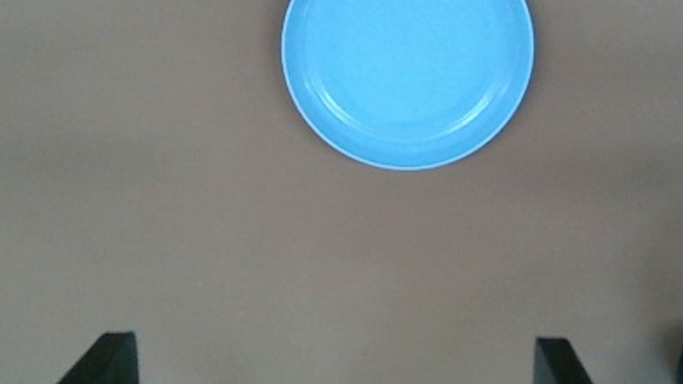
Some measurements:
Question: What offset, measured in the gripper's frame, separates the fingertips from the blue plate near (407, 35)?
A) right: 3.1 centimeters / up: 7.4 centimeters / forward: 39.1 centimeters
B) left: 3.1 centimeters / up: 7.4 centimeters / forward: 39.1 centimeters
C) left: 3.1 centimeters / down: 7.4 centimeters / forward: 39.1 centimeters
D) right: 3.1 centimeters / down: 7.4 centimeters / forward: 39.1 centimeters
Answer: A)

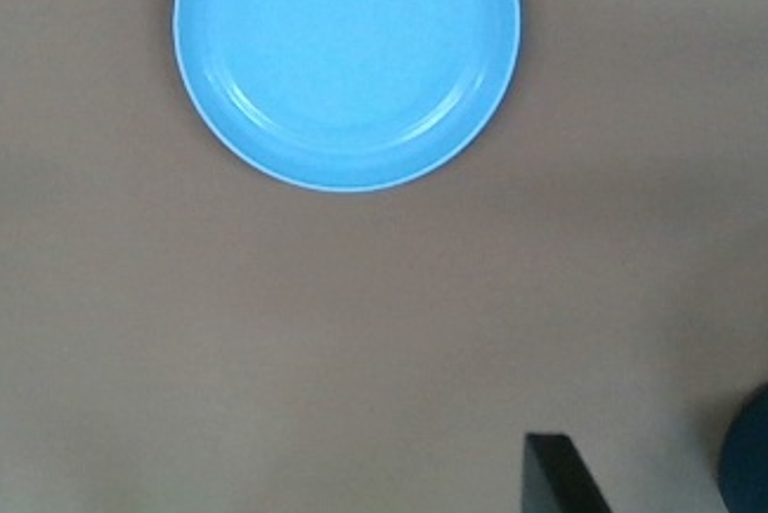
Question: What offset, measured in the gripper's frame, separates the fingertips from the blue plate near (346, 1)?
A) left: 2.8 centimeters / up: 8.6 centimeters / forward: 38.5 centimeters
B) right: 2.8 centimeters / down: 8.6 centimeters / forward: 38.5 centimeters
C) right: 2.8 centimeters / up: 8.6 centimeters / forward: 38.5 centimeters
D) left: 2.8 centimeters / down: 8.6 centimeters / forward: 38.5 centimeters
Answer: C)

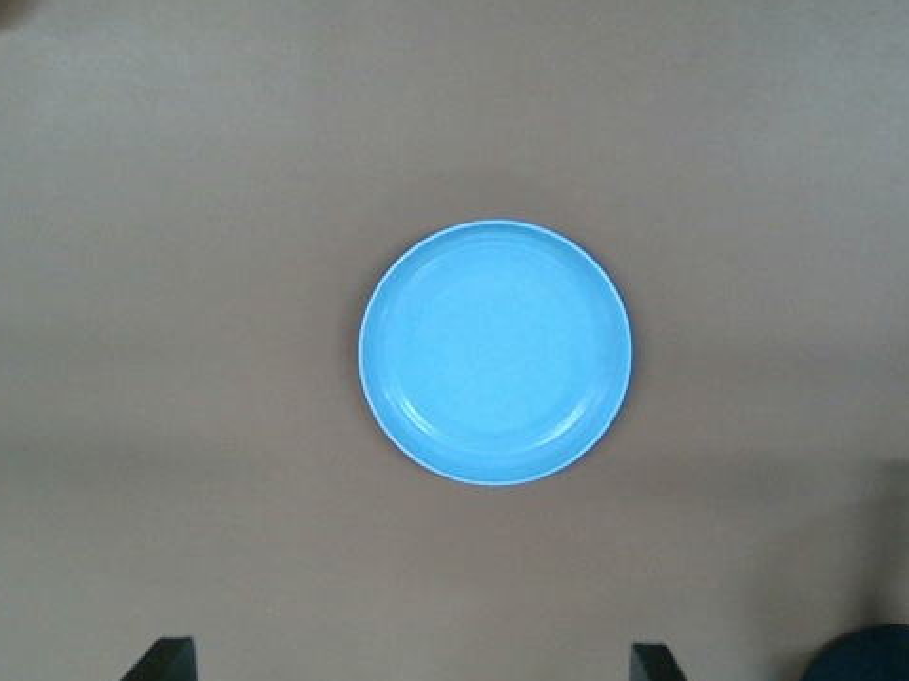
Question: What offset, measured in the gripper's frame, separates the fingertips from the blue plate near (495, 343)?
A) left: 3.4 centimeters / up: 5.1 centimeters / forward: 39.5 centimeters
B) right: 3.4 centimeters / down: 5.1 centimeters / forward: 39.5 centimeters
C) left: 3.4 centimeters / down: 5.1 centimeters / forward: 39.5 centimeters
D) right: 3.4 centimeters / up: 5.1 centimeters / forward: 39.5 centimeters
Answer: D)

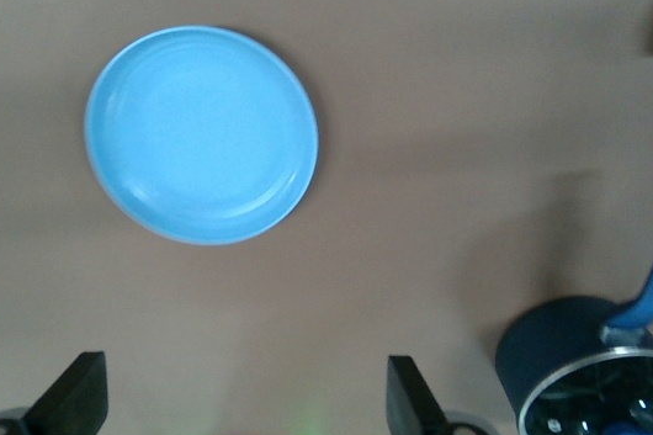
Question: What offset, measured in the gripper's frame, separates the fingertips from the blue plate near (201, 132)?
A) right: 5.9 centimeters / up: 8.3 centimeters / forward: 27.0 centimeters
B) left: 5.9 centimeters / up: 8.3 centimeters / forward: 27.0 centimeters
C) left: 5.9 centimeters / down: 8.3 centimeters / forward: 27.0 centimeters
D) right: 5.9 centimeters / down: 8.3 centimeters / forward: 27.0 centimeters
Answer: B)

